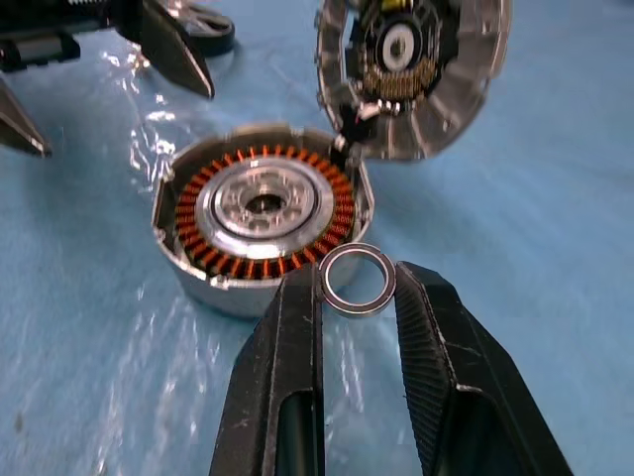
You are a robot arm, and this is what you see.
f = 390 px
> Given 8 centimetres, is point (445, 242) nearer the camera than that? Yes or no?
No.
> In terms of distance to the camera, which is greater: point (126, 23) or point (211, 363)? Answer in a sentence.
Depth comparison of point (126, 23) and point (211, 363): the farther is point (126, 23).
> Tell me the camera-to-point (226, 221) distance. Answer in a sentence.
The distance from the camera to point (226, 221) is 16.3 centimetres.
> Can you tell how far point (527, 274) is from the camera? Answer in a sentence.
Along the camera's viewing axis, point (527, 274) is 17.9 centimetres out.
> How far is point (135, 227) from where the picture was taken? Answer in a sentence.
In camera coordinates, point (135, 227) has a depth of 19.1 centimetres.
